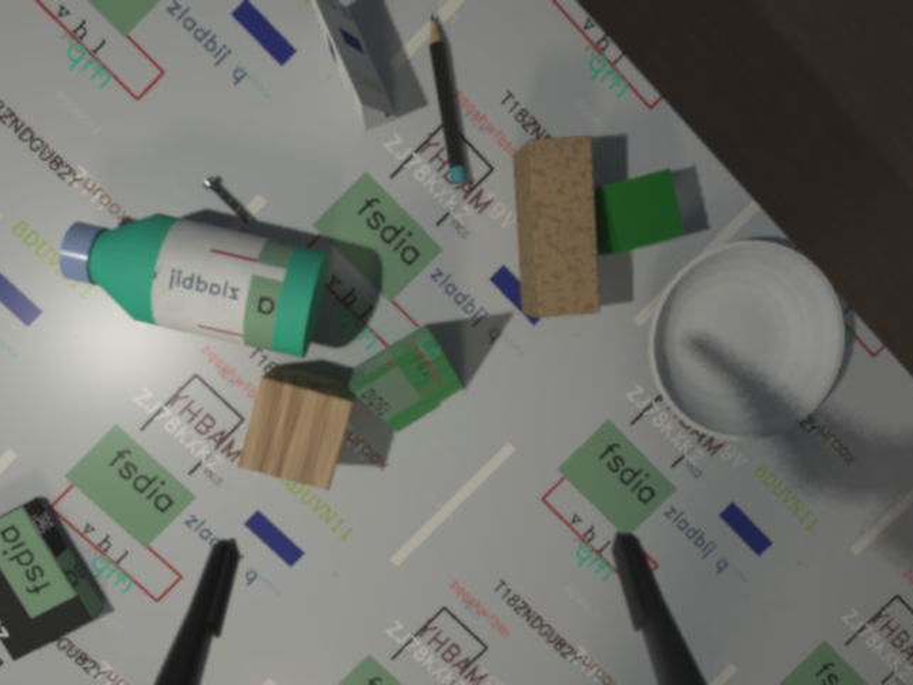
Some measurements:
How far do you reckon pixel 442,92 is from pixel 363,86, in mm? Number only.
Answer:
53
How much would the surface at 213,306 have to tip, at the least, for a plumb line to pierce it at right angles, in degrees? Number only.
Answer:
20
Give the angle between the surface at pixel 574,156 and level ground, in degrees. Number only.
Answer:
0
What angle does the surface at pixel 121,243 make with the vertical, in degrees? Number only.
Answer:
50
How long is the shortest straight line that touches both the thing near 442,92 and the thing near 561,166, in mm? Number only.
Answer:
27
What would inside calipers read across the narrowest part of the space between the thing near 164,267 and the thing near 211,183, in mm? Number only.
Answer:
13
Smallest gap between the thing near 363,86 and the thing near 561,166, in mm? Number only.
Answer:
68
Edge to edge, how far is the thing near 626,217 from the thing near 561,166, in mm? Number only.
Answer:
8
